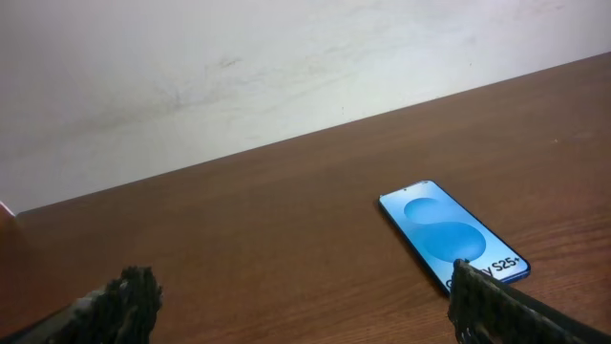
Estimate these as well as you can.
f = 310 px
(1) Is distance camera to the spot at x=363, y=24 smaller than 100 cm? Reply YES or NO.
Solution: YES
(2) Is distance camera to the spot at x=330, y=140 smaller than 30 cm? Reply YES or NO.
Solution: NO
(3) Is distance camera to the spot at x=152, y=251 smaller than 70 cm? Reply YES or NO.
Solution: YES
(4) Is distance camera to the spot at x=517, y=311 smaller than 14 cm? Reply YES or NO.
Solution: YES
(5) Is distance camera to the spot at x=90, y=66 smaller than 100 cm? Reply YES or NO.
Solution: YES
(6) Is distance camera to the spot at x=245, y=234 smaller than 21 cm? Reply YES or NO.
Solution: NO
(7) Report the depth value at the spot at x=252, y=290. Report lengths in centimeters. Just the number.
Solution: 32.0
